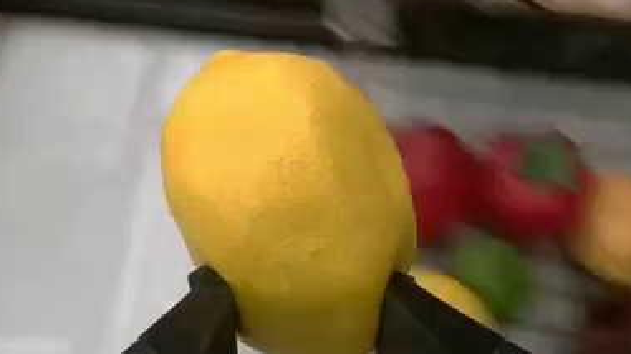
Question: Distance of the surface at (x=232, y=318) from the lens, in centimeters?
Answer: 8.7 cm.

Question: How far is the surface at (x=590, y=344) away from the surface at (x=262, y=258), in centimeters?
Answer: 26.2 cm.

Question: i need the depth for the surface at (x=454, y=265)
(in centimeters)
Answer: 30.5 cm.

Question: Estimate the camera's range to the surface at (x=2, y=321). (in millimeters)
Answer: 265 mm.

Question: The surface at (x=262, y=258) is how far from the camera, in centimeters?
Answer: 9.6 cm.

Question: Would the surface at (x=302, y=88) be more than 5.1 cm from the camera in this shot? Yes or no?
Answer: Yes.

